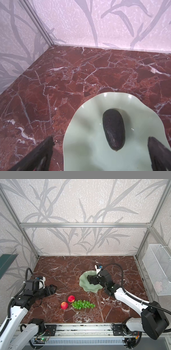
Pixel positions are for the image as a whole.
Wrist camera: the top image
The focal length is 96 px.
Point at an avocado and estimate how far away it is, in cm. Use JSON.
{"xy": [114, 130], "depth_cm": 22.5}
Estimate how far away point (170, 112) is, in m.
0.269
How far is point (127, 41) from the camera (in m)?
0.477
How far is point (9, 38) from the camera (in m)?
0.537
